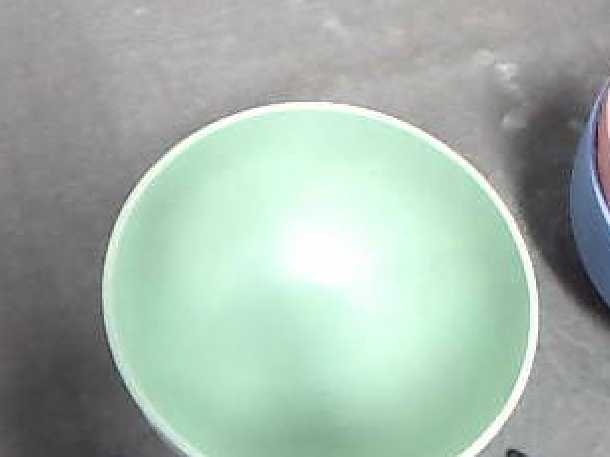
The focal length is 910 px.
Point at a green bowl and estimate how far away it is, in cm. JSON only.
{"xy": [322, 293], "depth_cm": 38.9}
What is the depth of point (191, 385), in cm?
33.5
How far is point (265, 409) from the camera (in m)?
0.354
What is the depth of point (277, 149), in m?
0.354
